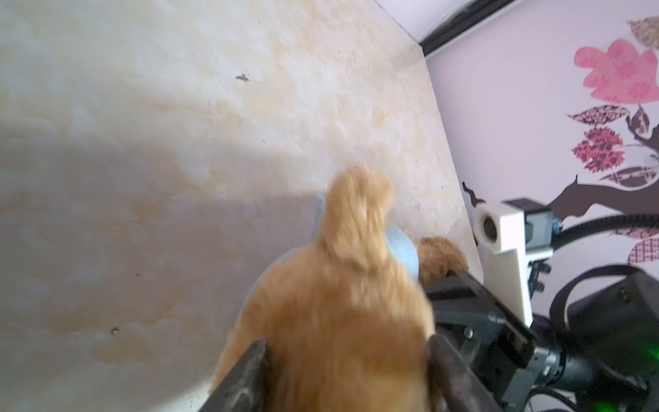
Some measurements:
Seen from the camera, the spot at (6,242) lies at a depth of one hundred forty-five millimetres.
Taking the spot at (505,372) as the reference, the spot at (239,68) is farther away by sixty-nine millimetres.
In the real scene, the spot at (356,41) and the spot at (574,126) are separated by five hundred six millimetres, point to point.
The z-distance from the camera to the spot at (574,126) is five hundred eighty-six millimetres.
